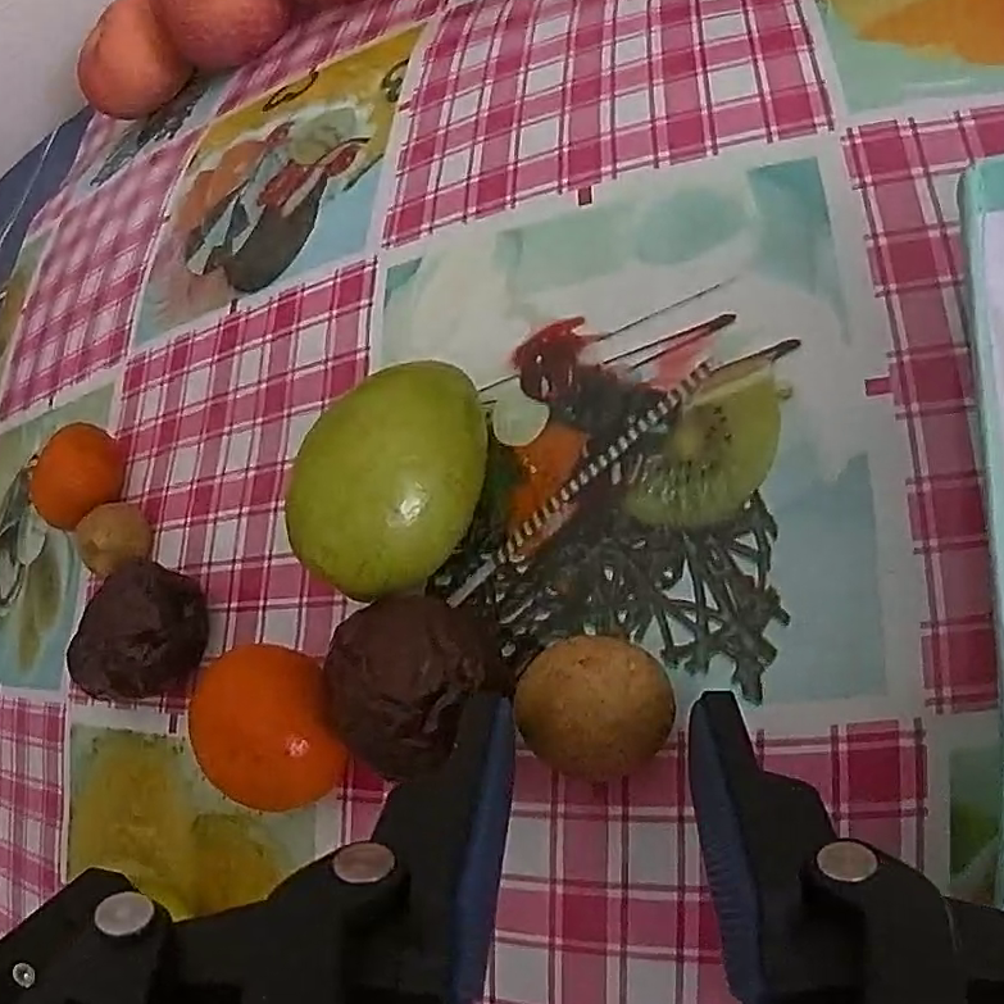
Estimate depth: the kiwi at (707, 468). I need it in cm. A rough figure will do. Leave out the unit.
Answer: 15
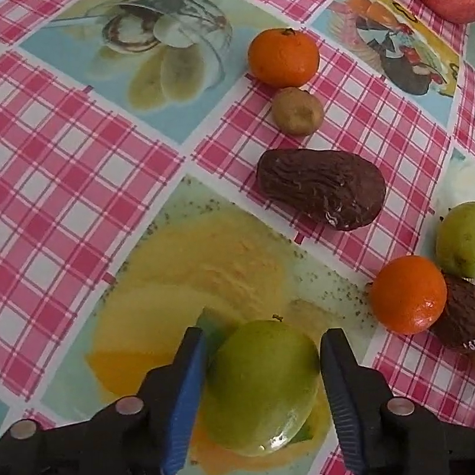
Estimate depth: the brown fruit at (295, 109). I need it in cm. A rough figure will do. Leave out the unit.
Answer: 16
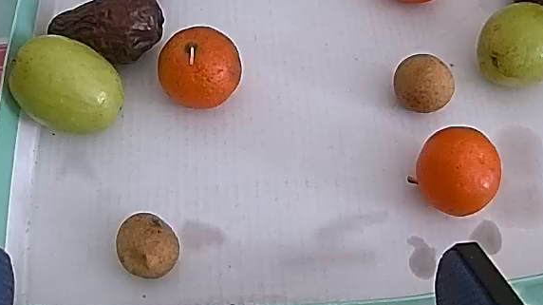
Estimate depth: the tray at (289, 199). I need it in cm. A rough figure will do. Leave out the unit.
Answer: 24
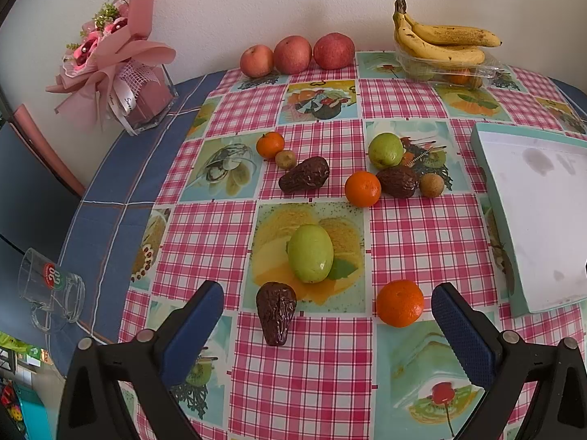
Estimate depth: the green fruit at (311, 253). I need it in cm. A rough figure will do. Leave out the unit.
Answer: 20
